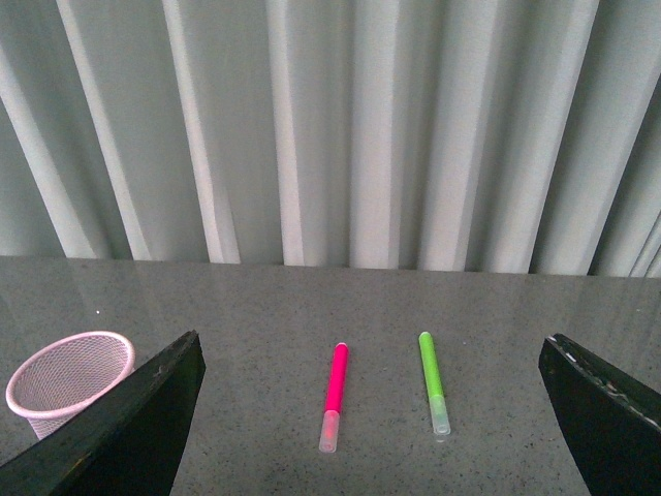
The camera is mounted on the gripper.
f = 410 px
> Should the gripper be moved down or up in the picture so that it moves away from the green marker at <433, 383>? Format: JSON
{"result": "up"}
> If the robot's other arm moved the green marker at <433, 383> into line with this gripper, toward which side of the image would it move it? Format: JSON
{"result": "left"}
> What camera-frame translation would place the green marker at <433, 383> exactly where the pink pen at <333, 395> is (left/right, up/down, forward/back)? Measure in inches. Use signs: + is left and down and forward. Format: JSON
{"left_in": 4.1, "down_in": 0.3, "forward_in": -0.5}
